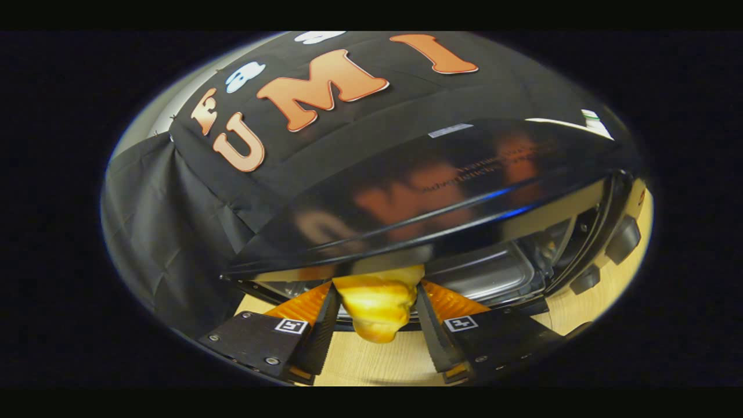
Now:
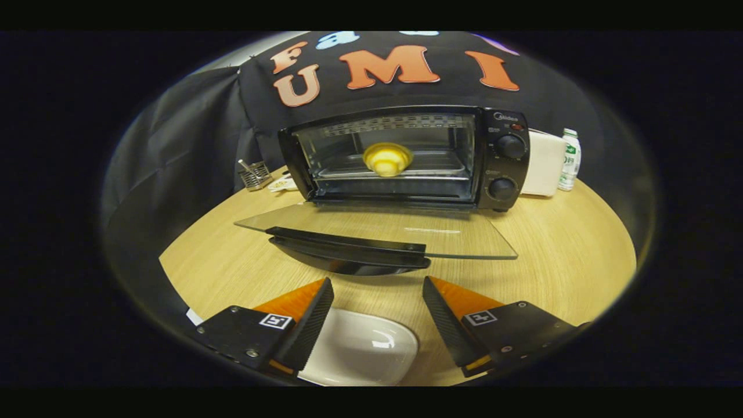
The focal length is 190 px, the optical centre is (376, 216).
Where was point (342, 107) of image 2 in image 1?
[302, 159]
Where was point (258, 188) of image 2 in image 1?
hidden
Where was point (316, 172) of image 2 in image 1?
hidden
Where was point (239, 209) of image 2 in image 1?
hidden
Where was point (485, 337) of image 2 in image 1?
on the gripper
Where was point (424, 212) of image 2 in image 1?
hidden
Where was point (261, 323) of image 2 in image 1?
on the gripper
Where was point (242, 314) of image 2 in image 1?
on the gripper
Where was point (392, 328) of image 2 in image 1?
out of view
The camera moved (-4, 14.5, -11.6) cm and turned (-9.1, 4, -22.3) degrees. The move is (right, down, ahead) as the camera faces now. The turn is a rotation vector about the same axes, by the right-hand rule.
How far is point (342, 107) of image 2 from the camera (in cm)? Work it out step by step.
In image 1: (302, 159)
Lens distortion: too large to triangulate
Estimated depth ≈ 78.6 cm
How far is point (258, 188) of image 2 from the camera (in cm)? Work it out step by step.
In image 1: hidden, so can't triangulate
Estimated depth ≈ 60.2 cm
